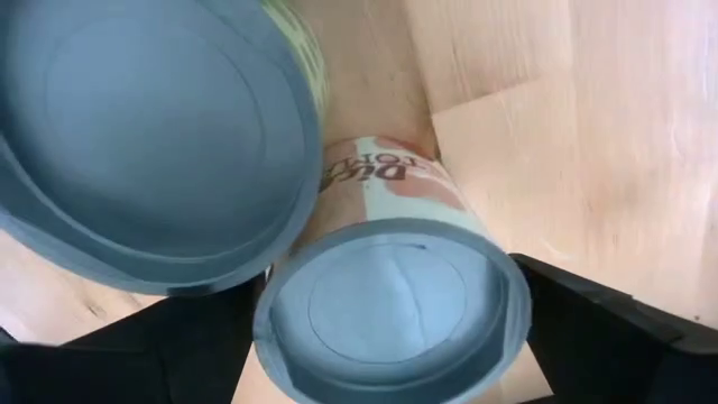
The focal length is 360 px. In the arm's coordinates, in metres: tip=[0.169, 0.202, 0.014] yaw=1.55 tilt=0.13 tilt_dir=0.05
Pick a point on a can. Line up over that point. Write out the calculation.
Can: pixel (393, 318)
Going straight down, the gripper lands at: (391, 265)
Error right in the image ≈ -0.002 m
Error up in the image ≈ 0.001 m
Image right, in the arm's axes = (cos(yaw), sin(yaw)) = (cos(1.55), sin(1.55)) = (0.021, 1.000)
Image up, in the arm's axes = (-sin(yaw), cos(yaw)) = (-1.000, 0.021)
Move = error right × image right + error up × image up = -0.002 × (0.021, 1.000) + 0.001 × (-1.000, 0.021) = (-0.001, -0.002) m
Goal = tip + move = (0.169, 0.202) + (-0.001, -0.002) = (0.168, 0.200) m
Length of the move = √((-0.001)² + (-0.002)²) = 0.002 m
Already lined up (within 0.02 m)? 0.002 < 0.02, so yes
